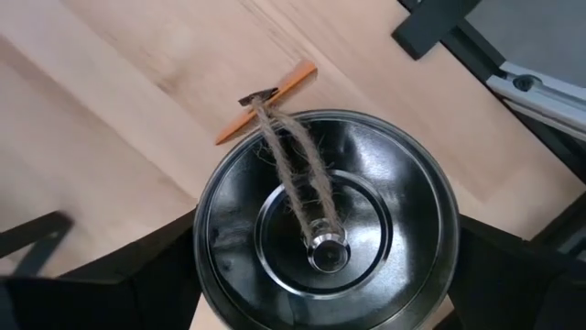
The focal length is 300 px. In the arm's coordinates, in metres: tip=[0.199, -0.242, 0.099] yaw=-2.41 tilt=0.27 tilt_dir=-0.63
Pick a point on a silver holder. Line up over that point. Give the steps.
Silver holder: pixel (325, 227)
Spot straight below the gripper: (322, 219)
Error right in the image ~ 0.000 m
Error up in the image ~ 0.004 m
Image right, in the arm's axes = (cos(yaw), sin(yaw)) = (cos(-2.41), sin(-2.41)) = (-0.744, -0.668)
Image up, in the arm's axes = (-sin(yaw), cos(yaw)) = (0.668, -0.744)
Move = error right * image right + error up * image up = 0.000 * (-0.744, -0.668) + 0.004 * (0.668, -0.744) = (0.003, -0.003) m
New position = tip + move = (0.199, -0.242) + (0.003, -0.003) = (0.202, -0.245) m
Distance to move = sqrt(0.003**2 + (-0.003)**2) = 0.004 m
Already lined up (within 0.02 m)? 0.004 < 0.02, so yes
